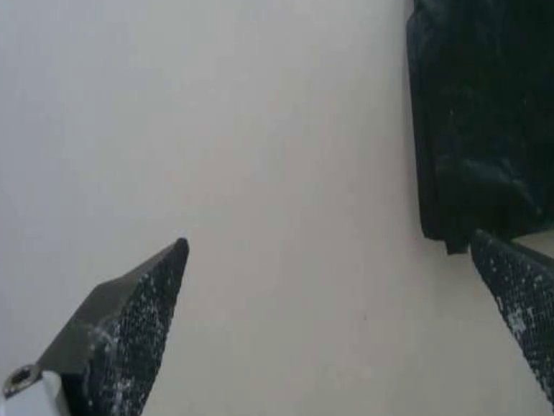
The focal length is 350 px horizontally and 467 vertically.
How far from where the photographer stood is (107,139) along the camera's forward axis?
1.706ft

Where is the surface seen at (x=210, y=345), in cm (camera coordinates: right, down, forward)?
(-10.1, 15.9, 54.8)

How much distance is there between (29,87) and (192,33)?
0.247m

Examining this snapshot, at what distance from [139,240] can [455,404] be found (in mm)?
516

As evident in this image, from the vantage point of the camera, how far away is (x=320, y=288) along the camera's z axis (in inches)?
20.17

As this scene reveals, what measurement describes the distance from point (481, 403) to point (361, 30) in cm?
44.9

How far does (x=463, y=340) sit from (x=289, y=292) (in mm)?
263

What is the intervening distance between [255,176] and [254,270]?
0.104 metres

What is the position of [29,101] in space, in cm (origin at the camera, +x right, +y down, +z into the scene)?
(-35.4, -11.5, 52.5)

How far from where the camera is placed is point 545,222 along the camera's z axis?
16.99 inches

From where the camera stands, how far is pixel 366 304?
0.507 m

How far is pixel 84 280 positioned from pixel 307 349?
35.3 cm

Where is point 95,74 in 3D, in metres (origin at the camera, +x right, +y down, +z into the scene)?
(-0.252, -0.140, 0.508)

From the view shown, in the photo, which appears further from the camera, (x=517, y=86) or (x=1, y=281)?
(x=1, y=281)

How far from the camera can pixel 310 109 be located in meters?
0.475

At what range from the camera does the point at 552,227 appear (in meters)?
0.434

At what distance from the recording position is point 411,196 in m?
0.475

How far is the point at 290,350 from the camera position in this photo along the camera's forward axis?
53.3 centimetres

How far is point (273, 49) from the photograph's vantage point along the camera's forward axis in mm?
470
